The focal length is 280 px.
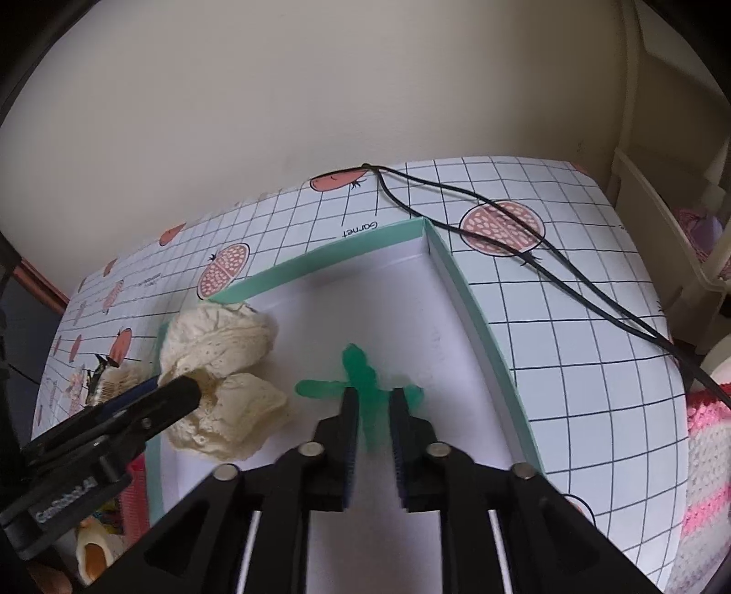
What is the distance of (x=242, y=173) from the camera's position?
0.319m

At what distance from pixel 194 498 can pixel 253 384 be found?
0.286 feet

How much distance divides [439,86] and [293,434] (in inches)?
13.41

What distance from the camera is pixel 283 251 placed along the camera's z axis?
9.22 inches

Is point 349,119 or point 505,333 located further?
point 349,119

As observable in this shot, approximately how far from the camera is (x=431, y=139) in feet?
0.890

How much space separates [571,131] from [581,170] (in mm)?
75

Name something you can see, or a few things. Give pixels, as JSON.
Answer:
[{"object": "crumpled cream lace cloth", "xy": [219, 365]}, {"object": "black cable", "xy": [548, 265]}]

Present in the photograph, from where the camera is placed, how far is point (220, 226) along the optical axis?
0.974ft

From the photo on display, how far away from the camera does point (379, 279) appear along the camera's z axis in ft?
0.612

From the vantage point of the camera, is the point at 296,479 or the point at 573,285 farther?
the point at 573,285

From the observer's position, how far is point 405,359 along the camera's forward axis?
15.4cm

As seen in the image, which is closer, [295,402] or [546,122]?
[295,402]

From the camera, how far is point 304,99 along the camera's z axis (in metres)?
0.237

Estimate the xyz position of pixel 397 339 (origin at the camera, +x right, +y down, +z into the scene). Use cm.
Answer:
(1.6, 1.0, 16.2)

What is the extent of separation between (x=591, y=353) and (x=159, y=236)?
567mm

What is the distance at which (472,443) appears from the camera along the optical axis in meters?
0.123

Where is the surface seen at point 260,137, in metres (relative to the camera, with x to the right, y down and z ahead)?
(-0.138, -0.230, 0.278)
